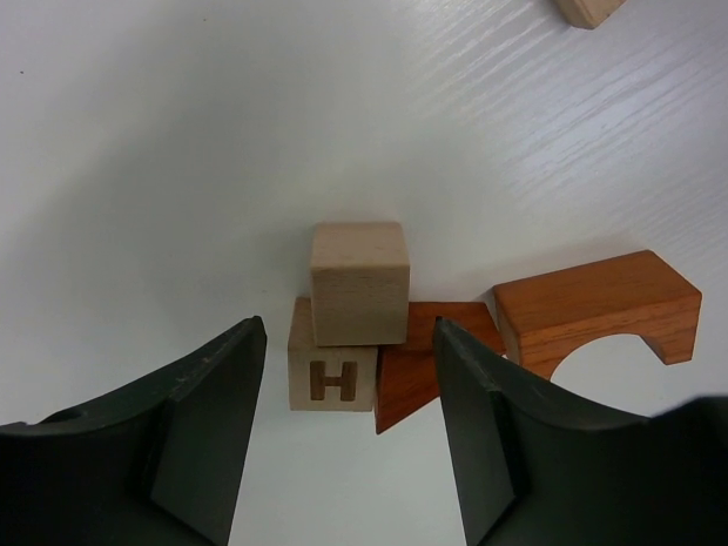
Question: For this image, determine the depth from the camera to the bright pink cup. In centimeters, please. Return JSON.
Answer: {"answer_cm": null}

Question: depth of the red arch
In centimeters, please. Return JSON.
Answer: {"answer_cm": 14.9}

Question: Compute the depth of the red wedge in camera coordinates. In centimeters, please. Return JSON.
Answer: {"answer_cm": 15.3}

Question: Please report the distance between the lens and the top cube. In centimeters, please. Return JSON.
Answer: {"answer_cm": 13.5}

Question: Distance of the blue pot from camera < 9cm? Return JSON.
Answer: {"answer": null}

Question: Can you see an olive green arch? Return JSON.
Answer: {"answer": false}

